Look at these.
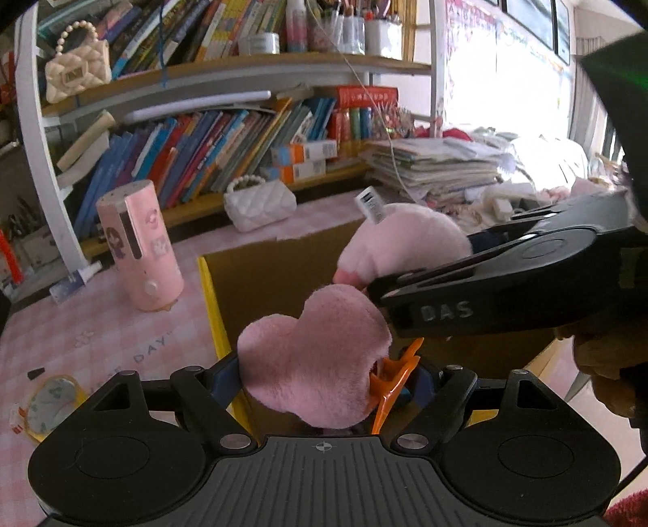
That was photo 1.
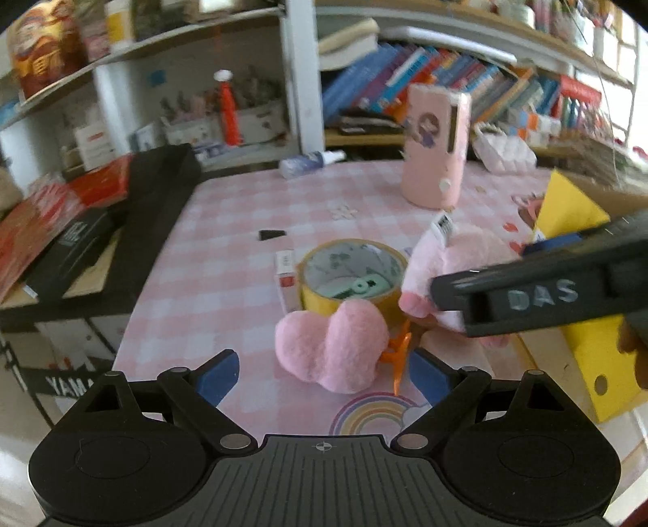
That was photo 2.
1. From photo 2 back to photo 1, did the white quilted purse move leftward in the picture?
yes
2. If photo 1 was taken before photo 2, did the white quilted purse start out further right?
no
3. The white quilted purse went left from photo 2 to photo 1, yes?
yes
